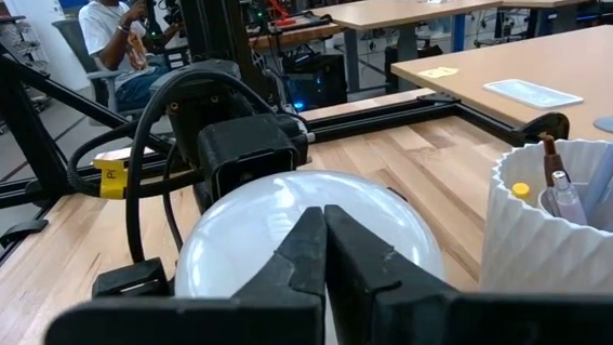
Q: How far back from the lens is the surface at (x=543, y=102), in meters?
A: 0.653 meters.
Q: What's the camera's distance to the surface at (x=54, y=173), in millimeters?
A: 566 millimeters.
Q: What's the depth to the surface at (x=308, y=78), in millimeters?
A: 2459 millimeters.
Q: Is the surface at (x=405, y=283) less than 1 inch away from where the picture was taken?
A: No.
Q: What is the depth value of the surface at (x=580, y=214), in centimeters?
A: 20.6 centimeters.
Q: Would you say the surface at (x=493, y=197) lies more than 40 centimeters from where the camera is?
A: No.
